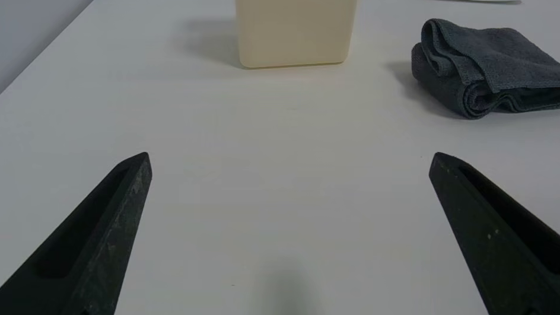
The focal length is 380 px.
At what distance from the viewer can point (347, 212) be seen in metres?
0.240

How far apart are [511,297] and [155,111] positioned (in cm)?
29.6

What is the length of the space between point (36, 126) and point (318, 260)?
25.7 centimetres

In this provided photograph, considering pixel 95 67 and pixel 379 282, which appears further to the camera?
pixel 95 67

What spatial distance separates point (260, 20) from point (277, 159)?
14.9 centimetres

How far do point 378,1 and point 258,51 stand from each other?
259 millimetres

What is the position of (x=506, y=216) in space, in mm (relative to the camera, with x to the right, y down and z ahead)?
(55, 15, 96)

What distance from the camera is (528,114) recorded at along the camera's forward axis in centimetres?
32.6

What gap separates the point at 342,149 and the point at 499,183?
10.6 centimetres

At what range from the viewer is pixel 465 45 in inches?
12.84

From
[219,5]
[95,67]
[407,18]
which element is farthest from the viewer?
[219,5]

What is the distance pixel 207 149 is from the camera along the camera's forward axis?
28.5 centimetres

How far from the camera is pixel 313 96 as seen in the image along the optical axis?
0.345 metres

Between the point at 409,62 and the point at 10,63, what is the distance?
0.406 metres

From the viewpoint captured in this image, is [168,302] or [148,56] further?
[148,56]

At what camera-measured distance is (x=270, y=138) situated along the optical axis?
29.7 cm

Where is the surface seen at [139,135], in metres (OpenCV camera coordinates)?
(-0.112, -0.017, 0.299)

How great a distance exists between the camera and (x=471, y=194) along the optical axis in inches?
4.04

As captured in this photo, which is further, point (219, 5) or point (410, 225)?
point (219, 5)

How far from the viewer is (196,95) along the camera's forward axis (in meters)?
0.347

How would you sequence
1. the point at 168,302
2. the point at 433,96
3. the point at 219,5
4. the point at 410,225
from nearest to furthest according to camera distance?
1. the point at 168,302
2. the point at 410,225
3. the point at 433,96
4. the point at 219,5

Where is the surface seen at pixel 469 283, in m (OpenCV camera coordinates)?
(0.099, 0.066, 0.202)

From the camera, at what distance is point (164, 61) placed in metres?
0.400
